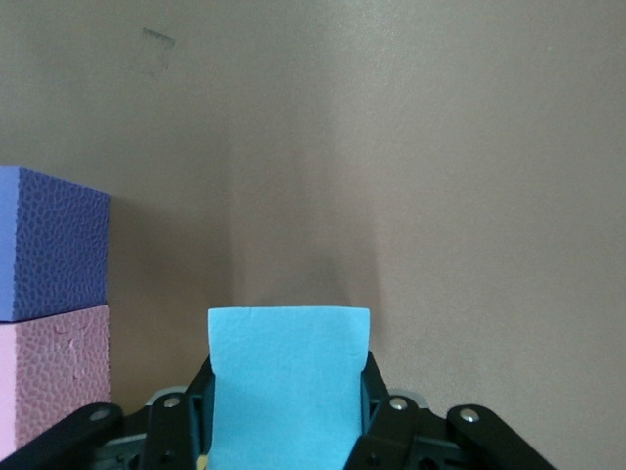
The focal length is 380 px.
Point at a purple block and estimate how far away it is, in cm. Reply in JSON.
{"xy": [53, 219], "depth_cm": 16.2}
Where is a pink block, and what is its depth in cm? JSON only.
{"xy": [53, 356], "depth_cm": 16.0}
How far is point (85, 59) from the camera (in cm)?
20.9
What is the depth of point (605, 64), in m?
0.194
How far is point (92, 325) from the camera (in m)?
0.187
